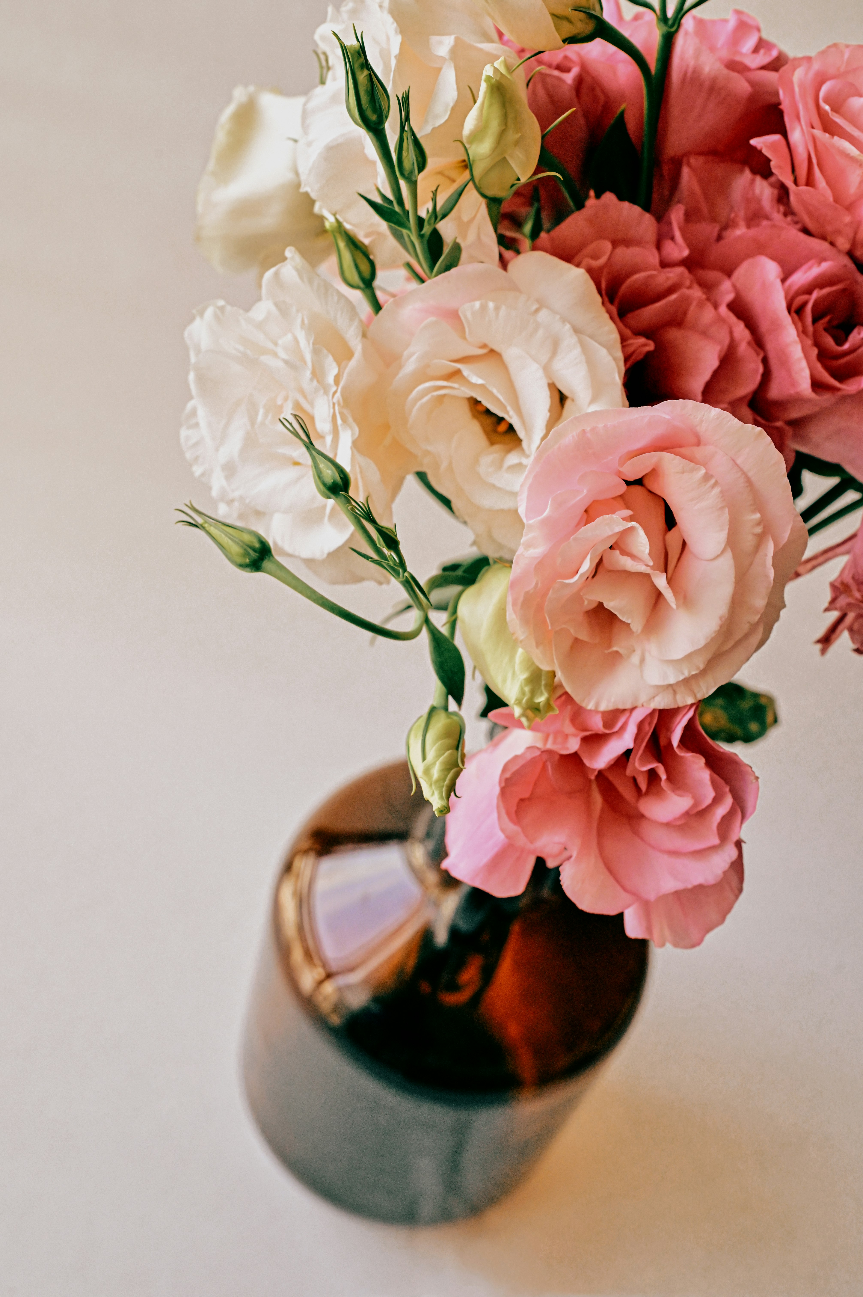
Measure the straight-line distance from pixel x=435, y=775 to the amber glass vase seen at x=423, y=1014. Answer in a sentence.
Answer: The amber glass vase seen at x=423, y=1014 lies at a distance from pixel x=435, y=775 of about 0.182 metres.
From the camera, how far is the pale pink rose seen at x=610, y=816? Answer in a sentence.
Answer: From the look of it, the pale pink rose seen at x=610, y=816 is 0.399 metres from the camera.
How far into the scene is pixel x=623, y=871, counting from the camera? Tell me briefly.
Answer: The depth of pixel x=623, y=871 is 0.394 metres.
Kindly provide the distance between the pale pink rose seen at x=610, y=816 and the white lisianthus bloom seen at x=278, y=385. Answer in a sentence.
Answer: The estimated distance from the white lisianthus bloom seen at x=278, y=385 to the pale pink rose seen at x=610, y=816 is 0.123 metres.
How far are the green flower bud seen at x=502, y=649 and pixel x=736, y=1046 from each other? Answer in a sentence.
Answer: The straight-line distance between the green flower bud seen at x=502, y=649 and pixel x=736, y=1046 is 0.384 metres.
